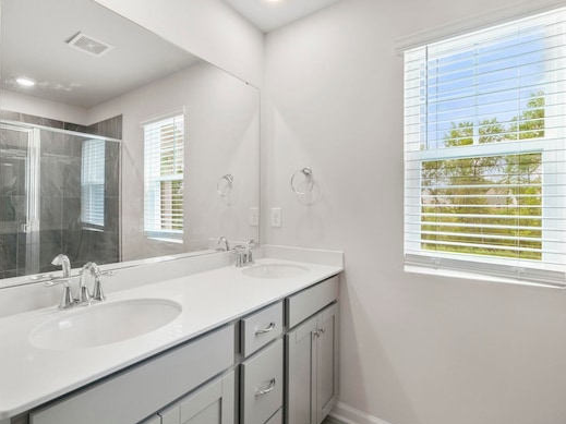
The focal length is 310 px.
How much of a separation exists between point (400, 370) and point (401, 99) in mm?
1428

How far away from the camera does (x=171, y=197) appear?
5.32 ft

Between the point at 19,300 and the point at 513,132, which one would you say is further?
the point at 513,132

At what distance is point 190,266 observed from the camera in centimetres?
167

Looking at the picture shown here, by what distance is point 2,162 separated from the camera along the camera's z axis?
39.6 inches

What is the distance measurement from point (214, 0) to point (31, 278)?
1.72m

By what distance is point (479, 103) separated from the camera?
1566 millimetres

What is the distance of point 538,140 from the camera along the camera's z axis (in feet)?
4.72

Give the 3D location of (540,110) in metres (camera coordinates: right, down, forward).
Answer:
(1.10, -0.44, 1.45)

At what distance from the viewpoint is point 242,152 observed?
6.85ft

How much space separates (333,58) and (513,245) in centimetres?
137

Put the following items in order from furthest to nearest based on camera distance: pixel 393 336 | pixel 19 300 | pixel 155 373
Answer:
pixel 393 336
pixel 19 300
pixel 155 373

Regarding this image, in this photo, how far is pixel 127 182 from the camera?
4.65ft

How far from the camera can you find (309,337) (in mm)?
1558

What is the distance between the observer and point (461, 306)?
1.56 m

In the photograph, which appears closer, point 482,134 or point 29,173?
point 29,173

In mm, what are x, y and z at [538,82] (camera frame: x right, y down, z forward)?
(1088, -556, 1441)

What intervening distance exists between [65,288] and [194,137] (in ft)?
3.35

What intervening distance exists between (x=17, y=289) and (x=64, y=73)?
33.1 inches

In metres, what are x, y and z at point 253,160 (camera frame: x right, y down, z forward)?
(-0.21, -0.35, 2.16)

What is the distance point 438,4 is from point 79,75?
67.6 inches

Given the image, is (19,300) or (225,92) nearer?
(19,300)

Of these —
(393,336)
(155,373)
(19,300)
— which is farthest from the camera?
(393,336)
